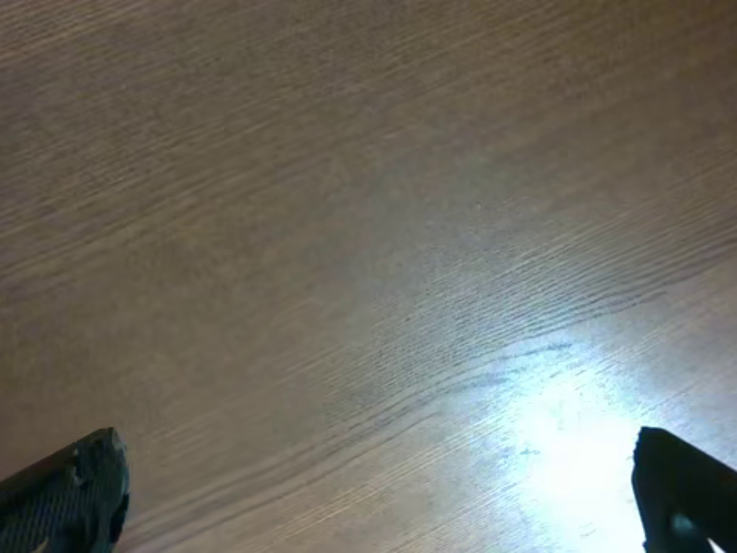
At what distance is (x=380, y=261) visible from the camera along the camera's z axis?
29.0 centimetres

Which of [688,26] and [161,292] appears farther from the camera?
[688,26]

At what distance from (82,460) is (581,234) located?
0.302m

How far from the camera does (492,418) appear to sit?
0.323 metres

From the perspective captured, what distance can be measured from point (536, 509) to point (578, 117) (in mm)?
261

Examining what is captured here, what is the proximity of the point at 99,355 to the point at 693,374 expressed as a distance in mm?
387

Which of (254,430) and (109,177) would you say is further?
(254,430)

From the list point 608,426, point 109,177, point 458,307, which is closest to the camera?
point 109,177

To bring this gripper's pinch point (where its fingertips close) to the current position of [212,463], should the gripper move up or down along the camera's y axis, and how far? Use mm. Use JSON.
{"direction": "down", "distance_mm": 74}

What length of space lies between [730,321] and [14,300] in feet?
1.476

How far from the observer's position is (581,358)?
0.330 m

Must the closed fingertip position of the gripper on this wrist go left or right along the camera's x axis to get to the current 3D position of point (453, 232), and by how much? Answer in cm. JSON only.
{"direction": "right", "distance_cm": 5.1}

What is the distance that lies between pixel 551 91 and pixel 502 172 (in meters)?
0.057

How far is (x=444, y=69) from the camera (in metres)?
0.280

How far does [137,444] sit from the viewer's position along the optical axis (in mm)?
277

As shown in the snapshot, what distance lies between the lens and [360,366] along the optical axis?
298 millimetres

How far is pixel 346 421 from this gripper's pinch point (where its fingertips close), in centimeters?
21.4

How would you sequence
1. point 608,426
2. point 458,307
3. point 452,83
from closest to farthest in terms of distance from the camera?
point 452,83, point 458,307, point 608,426

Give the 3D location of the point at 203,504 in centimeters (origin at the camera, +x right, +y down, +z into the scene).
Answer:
(-9.7, 13.4, 29.1)

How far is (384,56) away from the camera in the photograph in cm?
27.2

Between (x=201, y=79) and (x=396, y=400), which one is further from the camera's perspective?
(x=396, y=400)

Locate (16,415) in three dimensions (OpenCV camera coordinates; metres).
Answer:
(-0.187, 0.074, 0.261)

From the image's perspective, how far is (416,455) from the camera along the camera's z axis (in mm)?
316

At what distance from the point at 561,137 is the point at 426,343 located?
0.150 m

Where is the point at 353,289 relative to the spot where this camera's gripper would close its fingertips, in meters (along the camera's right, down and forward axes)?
(-0.008, -0.027, 0.194)

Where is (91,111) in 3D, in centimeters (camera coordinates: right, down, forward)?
(-13.8, -8.2, 24.6)

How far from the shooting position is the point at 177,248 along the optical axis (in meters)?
0.265
